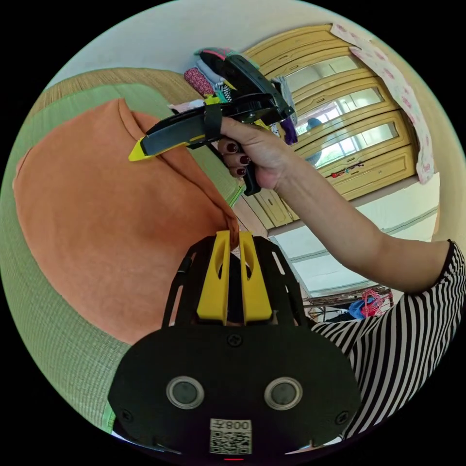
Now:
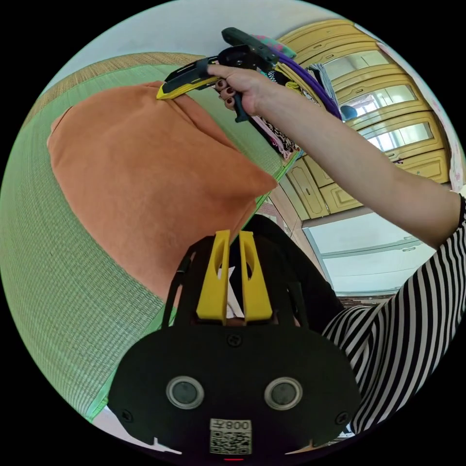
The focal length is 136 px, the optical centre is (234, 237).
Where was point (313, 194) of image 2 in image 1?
[276, 204]
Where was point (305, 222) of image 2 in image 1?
[270, 231]
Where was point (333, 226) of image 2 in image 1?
[297, 232]
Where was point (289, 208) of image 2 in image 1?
[254, 219]
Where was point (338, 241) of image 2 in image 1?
[304, 245]
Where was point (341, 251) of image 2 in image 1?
[309, 253]
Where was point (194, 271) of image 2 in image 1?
on the gripper
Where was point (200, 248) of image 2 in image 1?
on the gripper
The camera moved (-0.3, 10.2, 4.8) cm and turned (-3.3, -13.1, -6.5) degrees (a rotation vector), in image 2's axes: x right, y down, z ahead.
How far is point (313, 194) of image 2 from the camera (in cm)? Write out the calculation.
In image 1: (276, 204)
Lens distortion: too large to triangulate
Depth by eye: about 155.5 cm
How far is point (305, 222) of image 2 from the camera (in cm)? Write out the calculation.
In image 1: (270, 231)
Lens distortion: too large to triangulate
Depth by eye: about 194.8 cm
